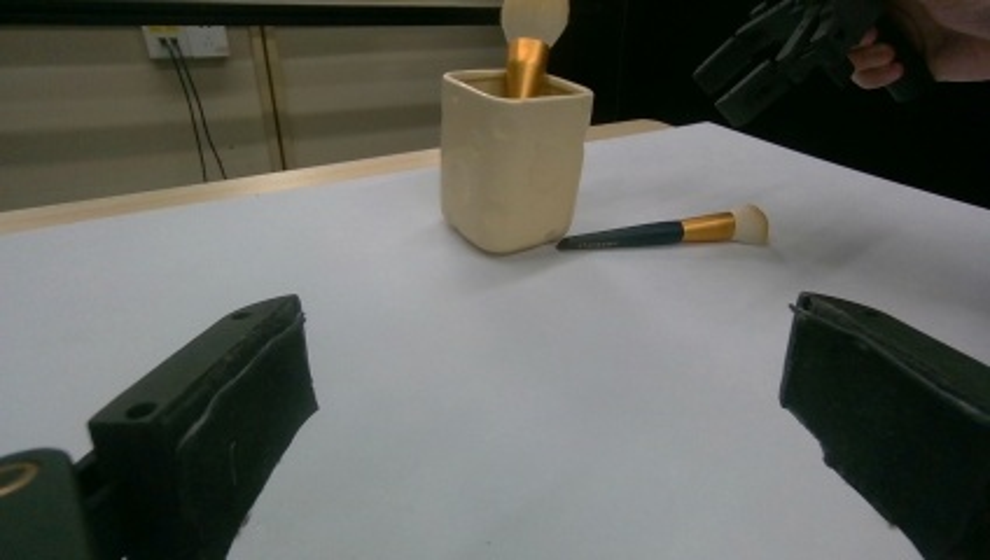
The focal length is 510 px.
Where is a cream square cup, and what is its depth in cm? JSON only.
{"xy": [510, 138], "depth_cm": 30.4}
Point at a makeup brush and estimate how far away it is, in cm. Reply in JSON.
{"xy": [741, 225], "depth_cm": 39.2}
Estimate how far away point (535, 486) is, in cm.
20.4
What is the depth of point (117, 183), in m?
1.241
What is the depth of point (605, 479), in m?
0.210
